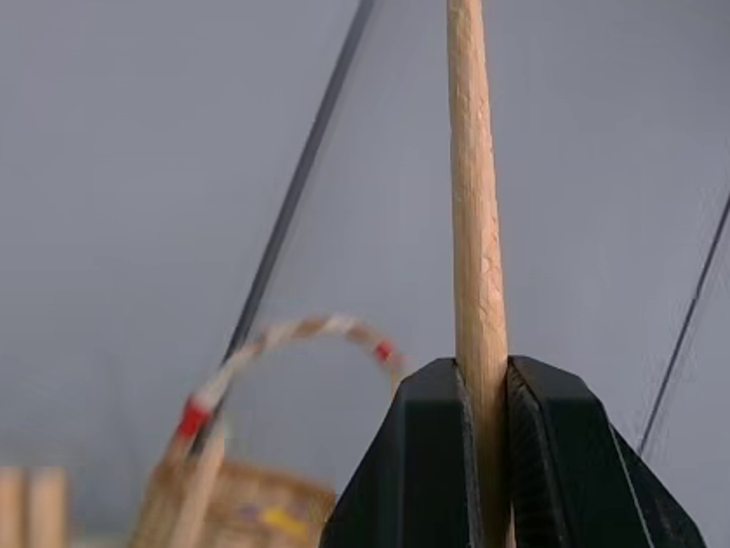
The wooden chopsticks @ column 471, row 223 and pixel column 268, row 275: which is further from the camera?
Pixel column 268, row 275

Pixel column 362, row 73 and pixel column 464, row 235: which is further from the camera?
Pixel column 362, row 73

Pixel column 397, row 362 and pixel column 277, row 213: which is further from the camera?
Pixel column 277, row 213

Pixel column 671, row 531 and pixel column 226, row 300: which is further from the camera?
Pixel column 226, row 300

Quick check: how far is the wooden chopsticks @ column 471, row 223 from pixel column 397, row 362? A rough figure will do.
19 in

